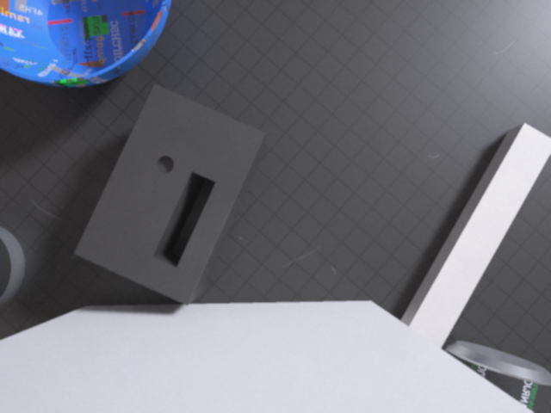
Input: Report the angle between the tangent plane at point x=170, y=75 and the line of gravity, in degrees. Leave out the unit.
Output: 90
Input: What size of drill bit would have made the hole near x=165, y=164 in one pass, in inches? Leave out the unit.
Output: 0.3
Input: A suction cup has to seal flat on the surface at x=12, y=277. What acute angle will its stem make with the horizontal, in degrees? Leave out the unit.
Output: 1
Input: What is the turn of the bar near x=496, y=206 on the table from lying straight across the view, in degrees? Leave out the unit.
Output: 59
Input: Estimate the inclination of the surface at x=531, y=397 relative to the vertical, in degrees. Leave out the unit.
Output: 78
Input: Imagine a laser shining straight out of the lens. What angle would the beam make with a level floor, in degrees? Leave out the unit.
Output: 87
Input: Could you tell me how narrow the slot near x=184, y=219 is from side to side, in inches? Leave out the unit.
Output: 0.5
